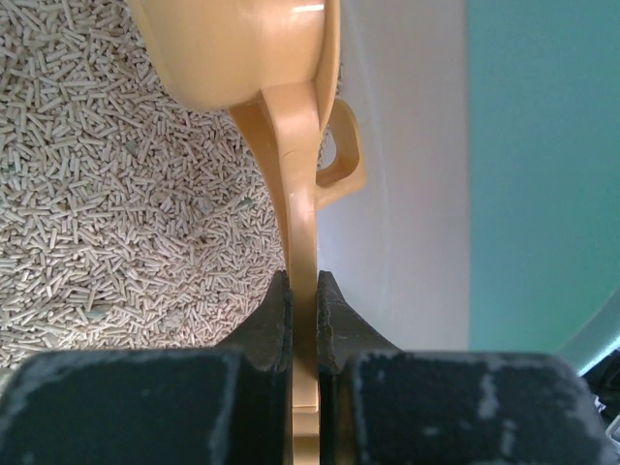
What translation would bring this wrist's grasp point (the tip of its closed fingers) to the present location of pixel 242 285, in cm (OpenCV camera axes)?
(-3.3, 0.8, 4.1)

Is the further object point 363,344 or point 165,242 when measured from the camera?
point 165,242

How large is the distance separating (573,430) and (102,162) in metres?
0.141

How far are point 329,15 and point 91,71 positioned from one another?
8.0 centimetres

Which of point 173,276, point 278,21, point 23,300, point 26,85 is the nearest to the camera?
point 278,21

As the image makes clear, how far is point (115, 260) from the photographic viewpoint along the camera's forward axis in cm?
14.4

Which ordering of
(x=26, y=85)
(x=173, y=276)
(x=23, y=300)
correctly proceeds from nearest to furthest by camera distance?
(x=26, y=85), (x=23, y=300), (x=173, y=276)

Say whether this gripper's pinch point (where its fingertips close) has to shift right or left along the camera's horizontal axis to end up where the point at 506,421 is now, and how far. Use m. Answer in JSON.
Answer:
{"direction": "right", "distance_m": 0.018}

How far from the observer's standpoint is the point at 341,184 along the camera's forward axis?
0.383 ft

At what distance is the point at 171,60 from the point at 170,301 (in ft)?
0.358

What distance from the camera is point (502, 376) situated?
1.33 inches

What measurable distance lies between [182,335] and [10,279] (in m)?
0.073

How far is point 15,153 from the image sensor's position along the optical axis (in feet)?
0.372

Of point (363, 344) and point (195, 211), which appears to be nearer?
point (363, 344)

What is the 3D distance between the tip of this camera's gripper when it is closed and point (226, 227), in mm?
48

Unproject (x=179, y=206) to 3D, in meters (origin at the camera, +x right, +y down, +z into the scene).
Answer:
(-0.054, -0.011, 0.152)

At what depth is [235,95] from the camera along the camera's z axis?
0.095m

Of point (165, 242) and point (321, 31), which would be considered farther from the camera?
point (165, 242)

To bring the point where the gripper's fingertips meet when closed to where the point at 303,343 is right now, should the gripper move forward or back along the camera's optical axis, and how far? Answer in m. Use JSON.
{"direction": "back", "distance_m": 0.034}

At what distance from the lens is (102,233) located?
5.40 inches

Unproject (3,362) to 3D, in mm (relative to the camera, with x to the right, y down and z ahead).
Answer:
(-112, 47, 135)

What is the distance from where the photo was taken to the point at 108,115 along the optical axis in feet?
0.407

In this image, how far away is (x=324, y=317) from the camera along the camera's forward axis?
108 mm

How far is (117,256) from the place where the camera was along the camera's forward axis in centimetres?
14.4

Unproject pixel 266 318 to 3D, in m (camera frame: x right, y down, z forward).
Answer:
(-0.012, 0.023, 0.100)

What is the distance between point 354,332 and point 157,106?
10.4 cm

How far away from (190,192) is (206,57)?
0.075 m
